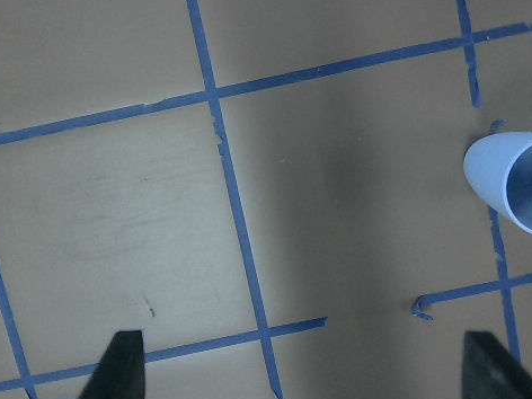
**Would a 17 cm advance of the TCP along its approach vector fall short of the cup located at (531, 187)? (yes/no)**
yes

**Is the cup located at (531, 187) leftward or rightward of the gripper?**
Right for the cup located at (531, 187).

